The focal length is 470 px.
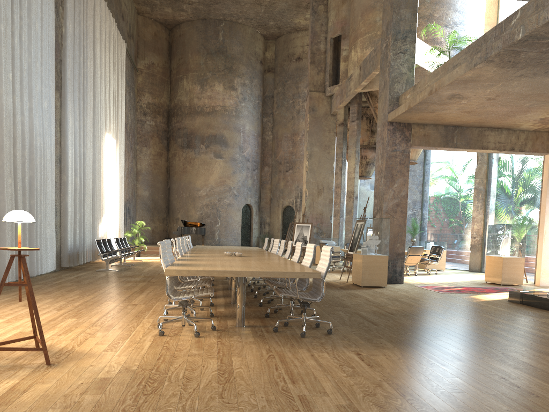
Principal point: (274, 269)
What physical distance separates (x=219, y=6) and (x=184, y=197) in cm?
906

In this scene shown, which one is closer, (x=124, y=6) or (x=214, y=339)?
(x=214, y=339)

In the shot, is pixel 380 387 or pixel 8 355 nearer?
pixel 380 387

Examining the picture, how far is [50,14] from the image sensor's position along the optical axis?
1071cm

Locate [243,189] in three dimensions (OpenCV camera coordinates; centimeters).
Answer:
(-161, -418, 2460)

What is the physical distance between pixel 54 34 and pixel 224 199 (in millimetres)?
13436

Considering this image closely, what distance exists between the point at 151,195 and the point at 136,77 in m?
5.76

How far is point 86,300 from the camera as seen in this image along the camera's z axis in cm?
746

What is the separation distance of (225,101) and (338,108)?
28.4ft

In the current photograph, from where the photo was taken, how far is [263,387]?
3533 mm

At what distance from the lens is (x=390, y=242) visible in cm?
1141

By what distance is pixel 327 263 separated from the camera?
5352 mm

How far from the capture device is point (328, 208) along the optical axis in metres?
18.2

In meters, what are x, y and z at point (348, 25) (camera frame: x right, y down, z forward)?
(2.65, -8.76, 16.92)

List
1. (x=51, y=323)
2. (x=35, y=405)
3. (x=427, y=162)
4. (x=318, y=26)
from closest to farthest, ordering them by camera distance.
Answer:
(x=35, y=405) → (x=51, y=323) → (x=318, y=26) → (x=427, y=162)

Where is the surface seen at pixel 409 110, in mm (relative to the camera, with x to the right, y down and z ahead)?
(2882, -3408, 10071)

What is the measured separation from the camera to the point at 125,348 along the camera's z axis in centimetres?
453

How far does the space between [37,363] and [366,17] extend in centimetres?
1467

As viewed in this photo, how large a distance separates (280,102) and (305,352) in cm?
2283

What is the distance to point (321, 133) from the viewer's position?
17.9 metres

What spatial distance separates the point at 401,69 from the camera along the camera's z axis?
11.1 meters

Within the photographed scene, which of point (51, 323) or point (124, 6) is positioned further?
point (124, 6)

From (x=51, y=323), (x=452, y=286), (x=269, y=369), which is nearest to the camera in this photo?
(x=269, y=369)
